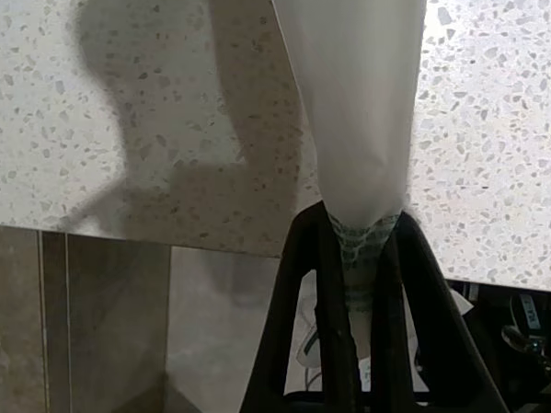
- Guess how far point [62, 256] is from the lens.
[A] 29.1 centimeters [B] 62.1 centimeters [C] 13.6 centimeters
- B
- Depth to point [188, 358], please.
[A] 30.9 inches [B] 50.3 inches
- B
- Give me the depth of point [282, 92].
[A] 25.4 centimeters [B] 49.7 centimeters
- A
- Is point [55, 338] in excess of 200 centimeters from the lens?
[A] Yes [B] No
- B
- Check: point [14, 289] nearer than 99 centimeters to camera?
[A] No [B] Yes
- B
